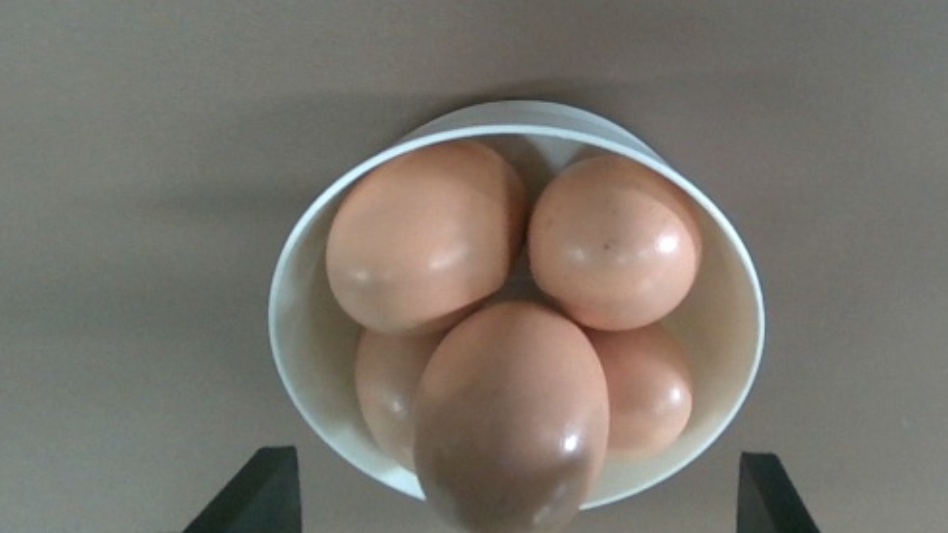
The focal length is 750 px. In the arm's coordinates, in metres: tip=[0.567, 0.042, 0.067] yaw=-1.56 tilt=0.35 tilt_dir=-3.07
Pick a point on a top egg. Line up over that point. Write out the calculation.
Top egg: pixel (510, 416)
Where the gripper would land: (527, 470)
Error right in the image ≈ -0.003 m
Error up in the image ≈ 0.018 m
Image right, in the arm's axes = (cos(yaw), sin(yaw)) = (cos(-1.56), sin(-1.56)) = (0.011, -1.000)
Image up, in the arm's axes = (-sin(yaw), cos(yaw)) = (1.000, 0.011)
Move = error right · image right + error up · image up = -0.003 · (0.011, -1.000) + 0.018 · (1.000, 0.011) = (0.018, 0.003) m
New position = tip + move = (0.567, 0.042) + (0.018, 0.003) = (0.585, 0.045) m
Distance to move = √(0.018² + 0.003²) = 0.018 m
Lined up already (within 0.02 m)? 0.018 < 0.02, so yes
